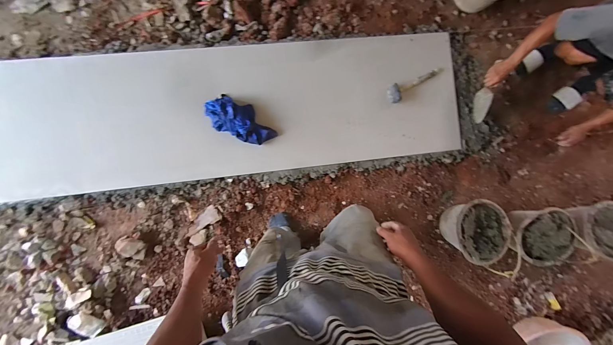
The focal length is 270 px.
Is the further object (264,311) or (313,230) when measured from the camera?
(313,230)

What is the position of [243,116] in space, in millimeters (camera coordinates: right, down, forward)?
(-268, -237, 1160)

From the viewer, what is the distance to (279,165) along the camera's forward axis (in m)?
1.286

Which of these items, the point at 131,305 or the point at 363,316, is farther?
the point at 131,305

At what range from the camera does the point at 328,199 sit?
131.5cm

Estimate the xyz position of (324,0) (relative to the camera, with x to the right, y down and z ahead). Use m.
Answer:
(0.085, -0.802, 1.269)

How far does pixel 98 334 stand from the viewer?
1128 mm

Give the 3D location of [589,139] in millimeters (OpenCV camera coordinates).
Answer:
(1454, -171, 1399)

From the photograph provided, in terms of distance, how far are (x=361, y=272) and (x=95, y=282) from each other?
3.881ft

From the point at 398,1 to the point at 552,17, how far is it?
0.621 metres

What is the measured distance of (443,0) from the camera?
4.356 feet

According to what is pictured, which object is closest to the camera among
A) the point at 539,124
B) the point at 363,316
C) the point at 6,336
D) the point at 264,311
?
the point at 363,316

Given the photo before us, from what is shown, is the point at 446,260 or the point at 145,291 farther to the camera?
the point at 446,260

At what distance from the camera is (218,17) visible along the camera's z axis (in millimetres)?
1230

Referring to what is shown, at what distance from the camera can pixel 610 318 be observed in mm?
1393

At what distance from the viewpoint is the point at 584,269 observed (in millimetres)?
1368

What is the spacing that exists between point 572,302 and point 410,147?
117.1 centimetres

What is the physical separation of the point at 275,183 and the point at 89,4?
109.0 centimetres

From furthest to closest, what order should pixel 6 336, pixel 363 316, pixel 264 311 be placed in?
pixel 6 336
pixel 264 311
pixel 363 316

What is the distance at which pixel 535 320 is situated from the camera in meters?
1.329

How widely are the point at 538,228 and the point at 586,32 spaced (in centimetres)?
79.1

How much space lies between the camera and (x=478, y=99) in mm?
1305

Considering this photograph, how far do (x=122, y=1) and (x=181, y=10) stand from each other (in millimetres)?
243
